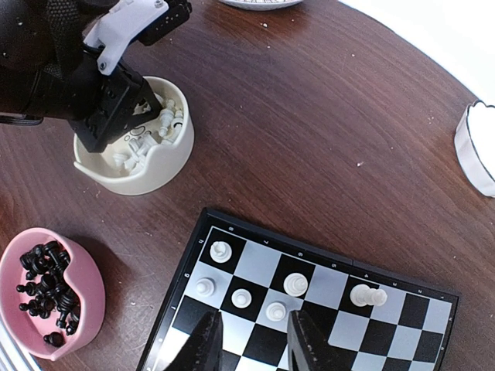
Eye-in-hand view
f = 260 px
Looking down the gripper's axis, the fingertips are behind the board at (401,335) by 52 mm.
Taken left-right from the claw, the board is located 136 mm right.
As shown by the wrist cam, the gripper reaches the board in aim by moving down.
